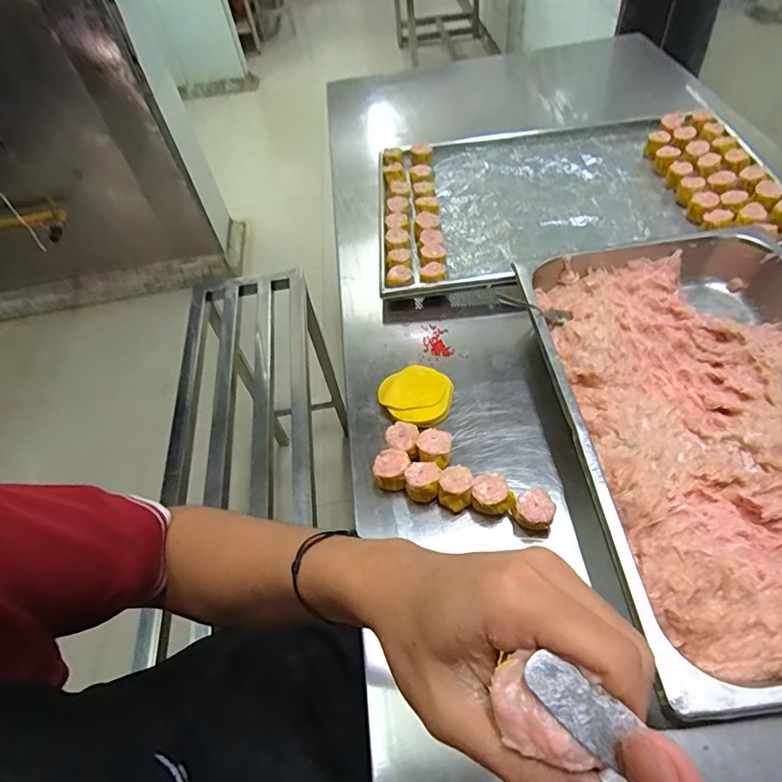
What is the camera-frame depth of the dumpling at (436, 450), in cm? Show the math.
Opposite edges: (440, 430), (440, 468)
Physical size across the line of sight ≈ 4.2 cm
Apparent size = 468 - 430 = 38 px
Focal length ≈ 470 px
Distance from the camera = focal length × physical size / apparent size = 470 × 4.2 / 38 = 51.9 cm
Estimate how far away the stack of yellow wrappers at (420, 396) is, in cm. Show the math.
Opposite edges: (377, 396), (453, 396)
Physical size across the line of sight ≈ 9.1 cm
Apparent size = 453 - 377 = 76 px
Distance from the camera = focal length × physical size / apparent size = 470 × 9.1 / 76 = 56.3 cm
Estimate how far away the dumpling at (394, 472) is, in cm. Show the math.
Opposite edges: (391, 448), (391, 492)
Physical size across the line of sight ≈ 4.7 cm
Apparent size = 492 - 448 = 44 px
Distance from the camera = focal length × physical size / apparent size = 470 × 4.7 / 44 = 50.2 cm
